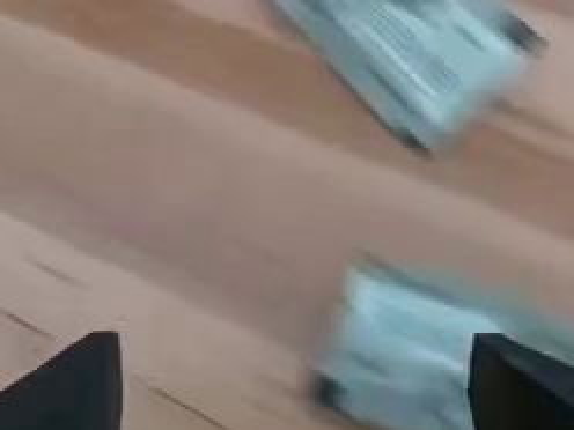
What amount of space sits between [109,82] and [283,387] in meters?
0.080

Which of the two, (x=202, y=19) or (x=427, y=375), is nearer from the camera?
(x=427, y=375)

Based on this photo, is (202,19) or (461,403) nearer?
(461,403)

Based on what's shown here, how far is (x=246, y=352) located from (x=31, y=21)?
0.095 metres

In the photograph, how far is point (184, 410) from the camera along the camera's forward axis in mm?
154

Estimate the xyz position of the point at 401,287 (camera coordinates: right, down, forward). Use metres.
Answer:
(0.023, 0.015, 0.154)

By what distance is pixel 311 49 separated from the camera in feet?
0.549

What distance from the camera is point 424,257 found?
0.155 metres

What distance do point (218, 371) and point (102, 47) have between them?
80mm

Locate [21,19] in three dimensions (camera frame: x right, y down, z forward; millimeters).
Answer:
(-64, -47, 178)

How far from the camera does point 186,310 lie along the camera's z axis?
158mm

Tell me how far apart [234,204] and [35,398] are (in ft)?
0.280

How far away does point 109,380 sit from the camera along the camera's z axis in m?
0.093

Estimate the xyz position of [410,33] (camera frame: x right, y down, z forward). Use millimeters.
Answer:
(26, -39, 165)

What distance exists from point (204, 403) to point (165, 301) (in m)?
0.023

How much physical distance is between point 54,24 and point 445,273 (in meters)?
0.107

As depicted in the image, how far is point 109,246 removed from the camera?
163mm

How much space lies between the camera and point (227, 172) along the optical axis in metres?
0.163

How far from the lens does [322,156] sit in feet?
0.531

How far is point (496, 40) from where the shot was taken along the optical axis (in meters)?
0.163
